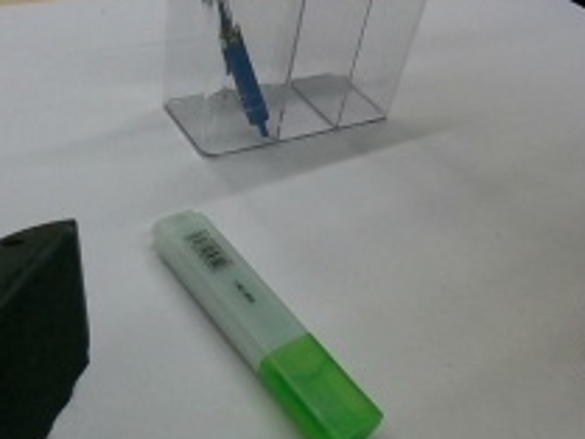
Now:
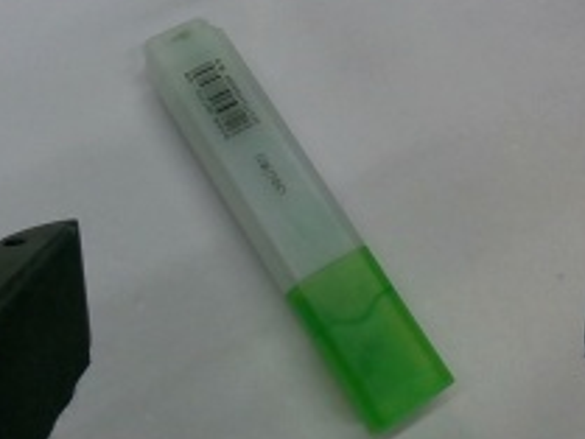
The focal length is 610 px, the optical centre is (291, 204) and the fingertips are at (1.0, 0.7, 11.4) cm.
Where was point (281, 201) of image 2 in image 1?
[251, 306]
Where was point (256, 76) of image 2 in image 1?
[229, 241]
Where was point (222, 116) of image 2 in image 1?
[209, 260]
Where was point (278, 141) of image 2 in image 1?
[248, 274]
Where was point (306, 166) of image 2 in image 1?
[267, 289]
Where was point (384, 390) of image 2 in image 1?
[334, 420]
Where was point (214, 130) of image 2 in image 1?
[204, 267]
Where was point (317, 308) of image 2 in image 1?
[281, 370]
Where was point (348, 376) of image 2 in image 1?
[307, 415]
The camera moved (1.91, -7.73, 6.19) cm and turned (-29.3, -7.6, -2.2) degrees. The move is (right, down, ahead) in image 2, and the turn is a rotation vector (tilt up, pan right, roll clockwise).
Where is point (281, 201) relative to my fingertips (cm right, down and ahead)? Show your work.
Match in image 1: (251, 306)
Lens distortion: small
With the camera's turn undone = (251, 306) rotated by (29.3, 7.6, 2.2) degrees = (336, -16)
Parallax in y = -16 - 201 = -217 px
Pixels from centre = -16 - 204 = -220 px
Depth = (focal length * move down - pixels from centre * move ahead) / parallax = (610 * (-7.73) - (-220) * 6.19) / (-217) = (-4715.3 - (-1361.8)) / (-217) = -3353.5 / (-217) = 15.5 cm
Right of the camera = (x - centre x) * depth / focal length = (281 - 291) * 15.5 / 610 = -0.3 cm
Down from the camera = (y - centre y) * depth / focal length = (201 - 204) * 15.5 / 610 = -0.1 cm
From the fingertips = (right, down, depth) - fingertips = (-0.3, -0.1, 15.5) - (1.0, 0.7, 11.4) = (-1.3, -0.8, 4.1) cm
Between the fingers? no
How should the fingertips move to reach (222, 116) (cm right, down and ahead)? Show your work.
Match in image 1: (209, 260)
Lens distortion: small
With the camera's turn undone = (209, 260) rotated by (29.3, 7.6, 2.2) degrees = (293, -70)
Parallax in y = -70 - 116 = -186 px
Pixels from centre = -70 - 204 = -274 px
Depth = (focal length * move down - pixels from centre * move ahead) / parallax = (610 * (-7.73) - (-274) * 6.19) / (-186) = (-4715.3 - (-1696.06)) / (-186) = -3019.24 / (-186) = 16.2 cm
Right of the camera = (x - centre x) * depth / focal length = (222 - 291) * 16.2 / 610 = -1.8 cm
Down from the camera = (y - centre y) * depth / focal length = (116 - 204) * 16.2 / 610 = -2.3 cm
From the fingertips = (right, down, depth) - fingertips = (-1.8, -2.3, 16.2) - (1.0, 0.7, 11.4) = (-2.8, -3.0, 4.8) cm
Between the fingers? no
